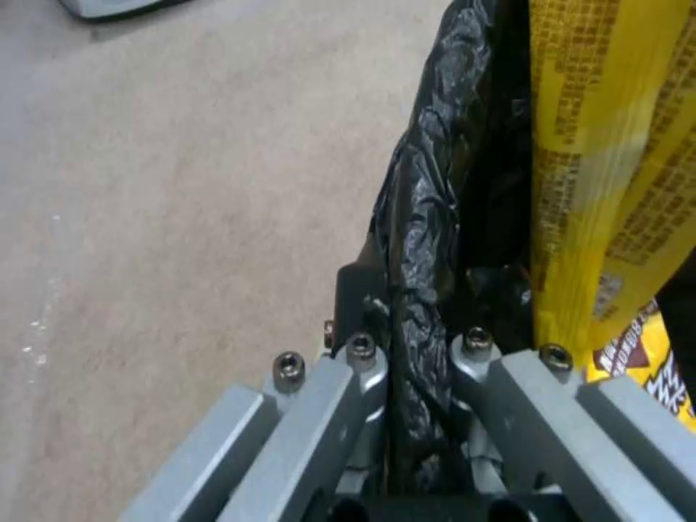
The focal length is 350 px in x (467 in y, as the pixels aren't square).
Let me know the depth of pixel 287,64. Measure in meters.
0.744 meters.
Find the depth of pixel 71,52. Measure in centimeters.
90.2 centimeters.
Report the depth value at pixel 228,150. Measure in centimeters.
64.8 centimeters.
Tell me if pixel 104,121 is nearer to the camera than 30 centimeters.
No.
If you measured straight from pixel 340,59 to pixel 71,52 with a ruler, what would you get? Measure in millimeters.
725 millimeters.
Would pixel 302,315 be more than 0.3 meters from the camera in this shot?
Yes.
